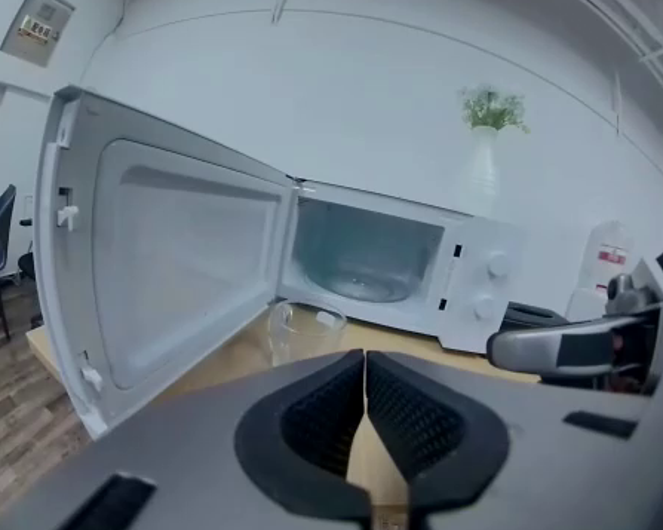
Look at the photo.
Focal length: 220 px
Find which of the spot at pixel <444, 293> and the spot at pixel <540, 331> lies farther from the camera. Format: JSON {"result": "spot at pixel <444, 293>"}
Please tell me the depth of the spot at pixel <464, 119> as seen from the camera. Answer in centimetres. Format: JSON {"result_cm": 39.6}
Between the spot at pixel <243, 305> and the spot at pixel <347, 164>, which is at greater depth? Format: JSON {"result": "spot at pixel <347, 164>"}
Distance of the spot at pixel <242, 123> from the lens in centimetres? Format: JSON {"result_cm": 105.5}
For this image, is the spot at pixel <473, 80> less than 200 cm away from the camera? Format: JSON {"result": true}
